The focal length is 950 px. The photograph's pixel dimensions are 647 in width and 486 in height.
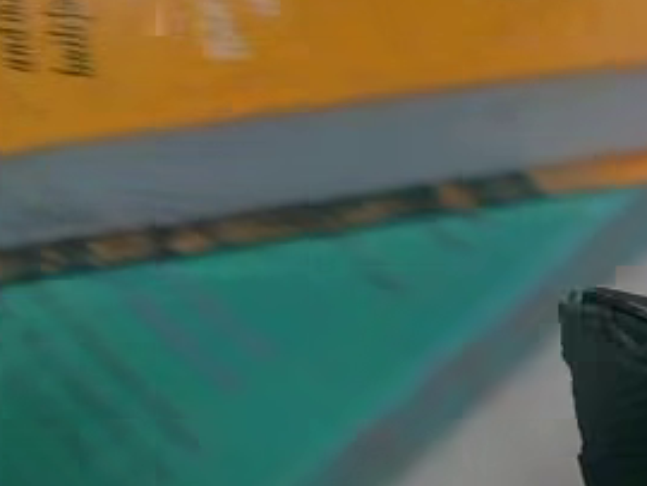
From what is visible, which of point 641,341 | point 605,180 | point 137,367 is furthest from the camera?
point 605,180

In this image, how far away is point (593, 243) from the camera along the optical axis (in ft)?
0.504

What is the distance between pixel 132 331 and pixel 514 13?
7.4cm

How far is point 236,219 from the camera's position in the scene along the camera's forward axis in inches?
5.59

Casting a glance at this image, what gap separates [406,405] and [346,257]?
24 mm

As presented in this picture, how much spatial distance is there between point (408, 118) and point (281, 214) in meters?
0.023

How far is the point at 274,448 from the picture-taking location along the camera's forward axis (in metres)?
0.120

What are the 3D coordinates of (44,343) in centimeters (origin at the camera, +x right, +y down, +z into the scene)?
(-3.7, 1.4, 12.3)

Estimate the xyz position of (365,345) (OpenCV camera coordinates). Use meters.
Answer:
(0.005, 0.014, 0.132)

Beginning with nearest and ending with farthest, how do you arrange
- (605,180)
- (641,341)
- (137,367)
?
(641,341) < (137,367) < (605,180)

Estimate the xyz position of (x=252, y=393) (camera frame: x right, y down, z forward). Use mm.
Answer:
(-9, 20, 124)

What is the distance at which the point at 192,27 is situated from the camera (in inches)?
5.31

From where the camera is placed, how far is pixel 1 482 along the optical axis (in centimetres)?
11.0

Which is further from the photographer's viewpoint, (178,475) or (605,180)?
(605,180)

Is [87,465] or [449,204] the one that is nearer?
[87,465]

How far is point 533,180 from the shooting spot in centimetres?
15.9

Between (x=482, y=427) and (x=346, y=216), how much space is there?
37 millimetres

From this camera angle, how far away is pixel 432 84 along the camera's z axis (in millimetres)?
136

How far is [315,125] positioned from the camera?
13.3 cm

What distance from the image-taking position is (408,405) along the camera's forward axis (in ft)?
0.422

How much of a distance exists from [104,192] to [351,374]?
41mm
